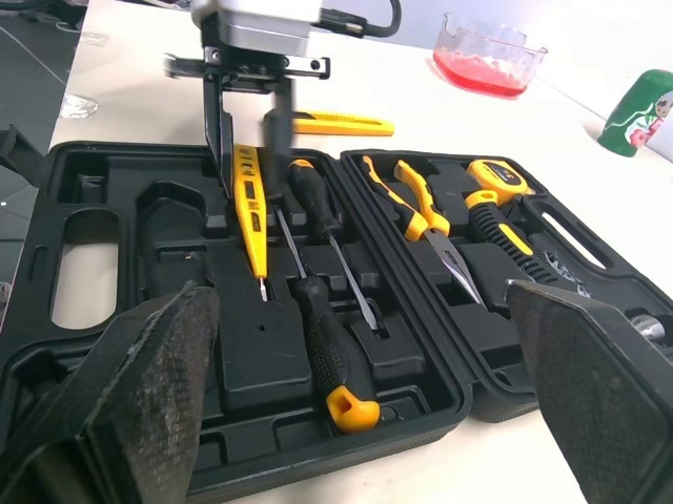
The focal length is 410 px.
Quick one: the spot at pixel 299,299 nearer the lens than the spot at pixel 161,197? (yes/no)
Yes

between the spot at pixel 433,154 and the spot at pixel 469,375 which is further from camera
spot at pixel 433,154

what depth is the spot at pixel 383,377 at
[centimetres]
19.5

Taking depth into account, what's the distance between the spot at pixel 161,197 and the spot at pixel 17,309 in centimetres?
11.2

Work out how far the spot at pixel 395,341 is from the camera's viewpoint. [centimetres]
20.7

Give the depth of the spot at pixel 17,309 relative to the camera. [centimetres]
16.8

